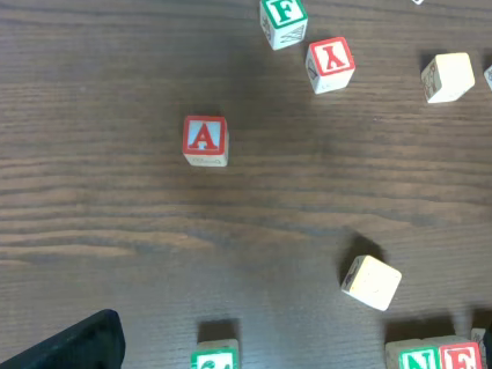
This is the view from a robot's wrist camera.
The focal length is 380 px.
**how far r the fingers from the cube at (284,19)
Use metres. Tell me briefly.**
Close to 0.271m.

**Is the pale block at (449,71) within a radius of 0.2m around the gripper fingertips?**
No.

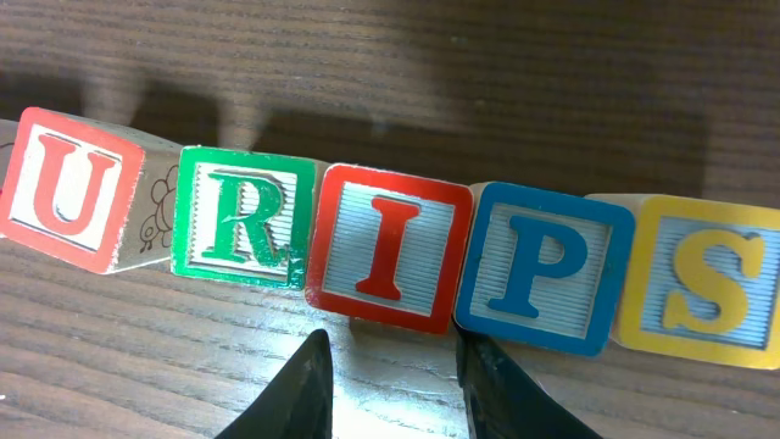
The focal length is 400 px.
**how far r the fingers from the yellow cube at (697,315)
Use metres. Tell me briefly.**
Close to 0.064m.

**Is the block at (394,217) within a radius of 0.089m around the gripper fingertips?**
Yes.

